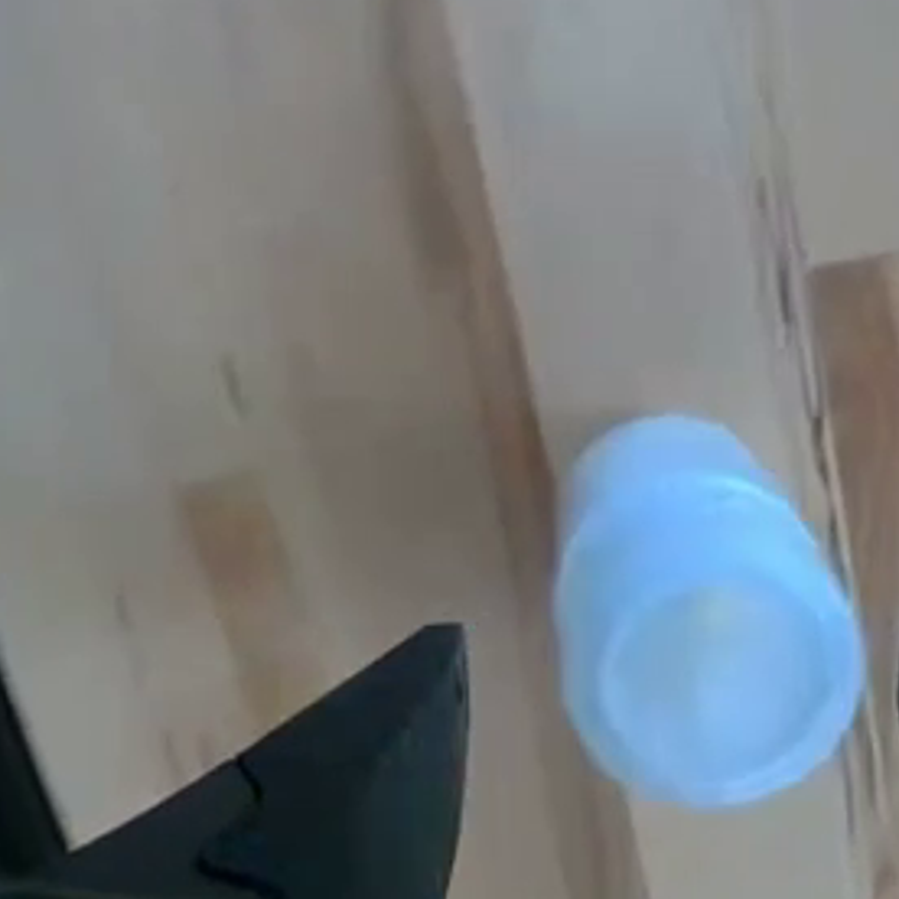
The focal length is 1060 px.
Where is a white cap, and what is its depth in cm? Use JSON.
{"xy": [705, 613], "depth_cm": 10.4}
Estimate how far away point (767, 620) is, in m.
0.104
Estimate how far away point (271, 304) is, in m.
0.153
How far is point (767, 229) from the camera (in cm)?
15.3
